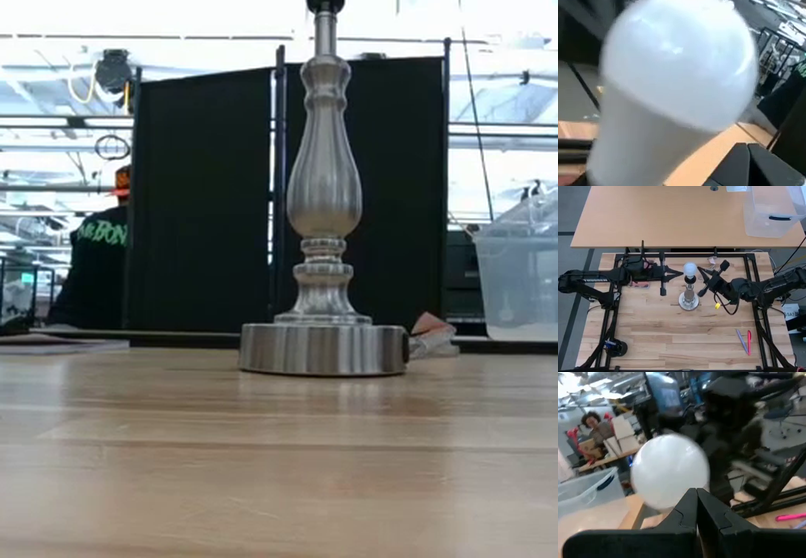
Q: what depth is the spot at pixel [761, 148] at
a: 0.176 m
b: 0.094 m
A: b
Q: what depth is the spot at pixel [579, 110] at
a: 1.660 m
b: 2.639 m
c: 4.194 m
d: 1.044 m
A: b
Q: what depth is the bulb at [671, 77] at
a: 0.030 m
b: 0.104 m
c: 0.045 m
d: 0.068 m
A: b
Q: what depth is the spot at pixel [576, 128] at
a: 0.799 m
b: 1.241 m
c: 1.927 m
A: a
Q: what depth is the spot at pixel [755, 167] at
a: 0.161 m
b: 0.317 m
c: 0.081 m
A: c
